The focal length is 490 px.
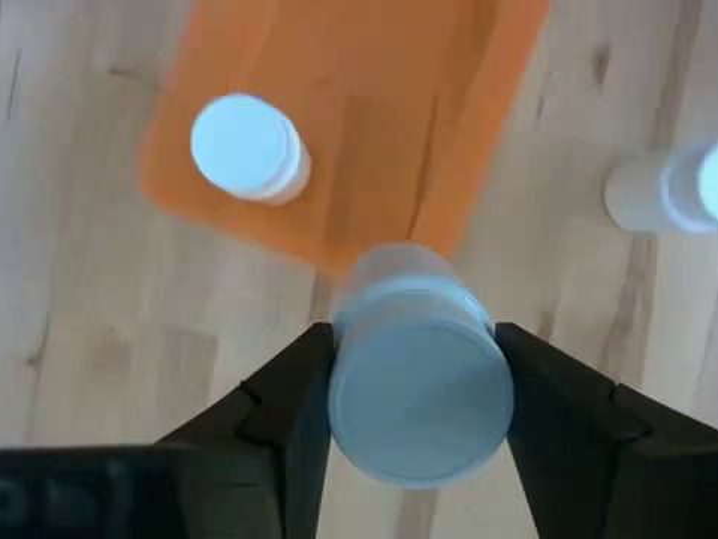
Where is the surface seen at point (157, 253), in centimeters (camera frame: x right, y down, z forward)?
(-10.5, -0.8, 25.8)

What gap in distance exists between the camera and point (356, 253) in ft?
0.849

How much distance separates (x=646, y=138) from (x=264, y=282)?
0.221 meters

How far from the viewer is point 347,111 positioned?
0.255 meters

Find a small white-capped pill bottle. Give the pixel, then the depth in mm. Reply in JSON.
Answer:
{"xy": [419, 385], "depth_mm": 92}

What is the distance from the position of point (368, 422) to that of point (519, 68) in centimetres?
22.6

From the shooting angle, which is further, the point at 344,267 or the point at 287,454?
the point at 344,267

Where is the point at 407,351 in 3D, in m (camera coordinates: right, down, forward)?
(0.009, 0.015, 0.091)

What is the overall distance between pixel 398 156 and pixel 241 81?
0.090 meters

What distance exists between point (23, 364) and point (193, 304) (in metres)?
0.095

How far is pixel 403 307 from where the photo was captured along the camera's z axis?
0.098 metres

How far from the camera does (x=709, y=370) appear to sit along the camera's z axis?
0.874 feet

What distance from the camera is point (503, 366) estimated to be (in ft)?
0.294

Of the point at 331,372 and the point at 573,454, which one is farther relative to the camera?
the point at 331,372

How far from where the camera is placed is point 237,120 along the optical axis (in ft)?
0.612

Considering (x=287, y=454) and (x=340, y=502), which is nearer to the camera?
(x=287, y=454)

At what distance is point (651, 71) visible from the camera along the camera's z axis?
0.834 ft

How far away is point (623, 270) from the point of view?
0.858 ft
